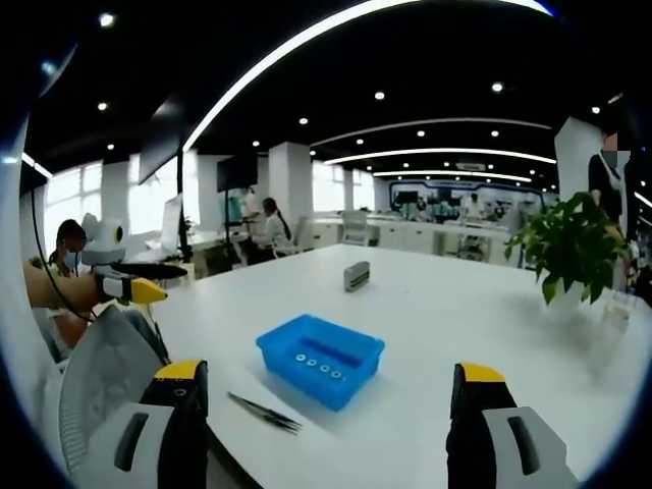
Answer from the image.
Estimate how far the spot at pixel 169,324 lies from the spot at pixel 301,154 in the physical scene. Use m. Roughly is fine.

4.39m

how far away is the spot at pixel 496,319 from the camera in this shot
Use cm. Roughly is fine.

40cm

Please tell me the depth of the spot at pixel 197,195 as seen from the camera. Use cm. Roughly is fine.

365cm

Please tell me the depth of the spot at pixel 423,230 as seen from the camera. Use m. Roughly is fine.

2.53m

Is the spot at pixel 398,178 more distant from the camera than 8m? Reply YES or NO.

NO

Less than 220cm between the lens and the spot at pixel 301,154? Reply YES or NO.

NO

